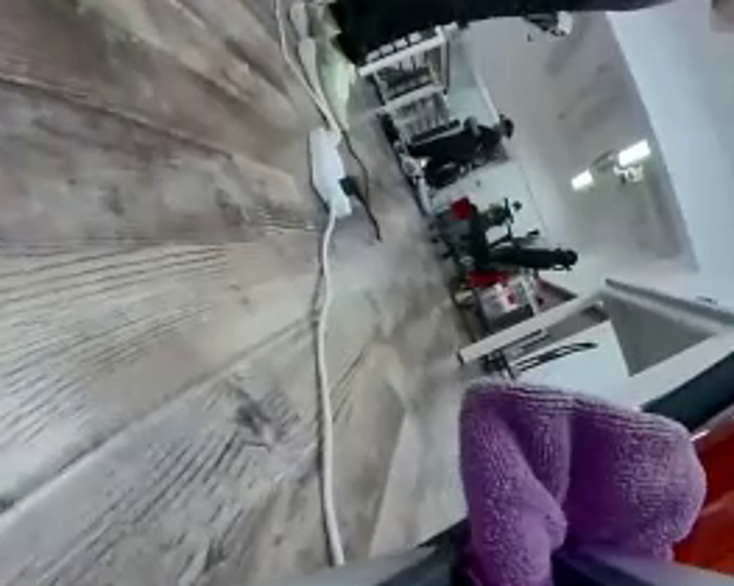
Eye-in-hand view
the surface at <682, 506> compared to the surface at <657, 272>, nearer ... The surface at <682, 506>.
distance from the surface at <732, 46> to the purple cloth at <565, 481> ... 4.612 metres.
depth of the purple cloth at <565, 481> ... 0.084 metres.
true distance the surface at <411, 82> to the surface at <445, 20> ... 3.689 metres.
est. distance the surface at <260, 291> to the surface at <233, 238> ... 0.053 metres.
